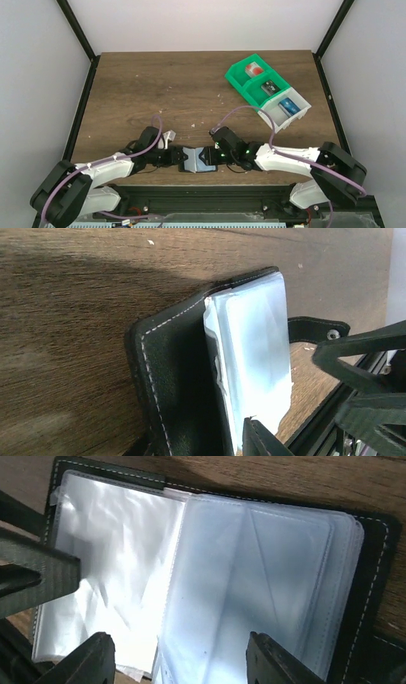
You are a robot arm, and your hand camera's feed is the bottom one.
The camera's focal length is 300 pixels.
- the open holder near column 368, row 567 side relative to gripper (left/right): right
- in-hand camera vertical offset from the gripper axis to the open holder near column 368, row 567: up 2 centimeters
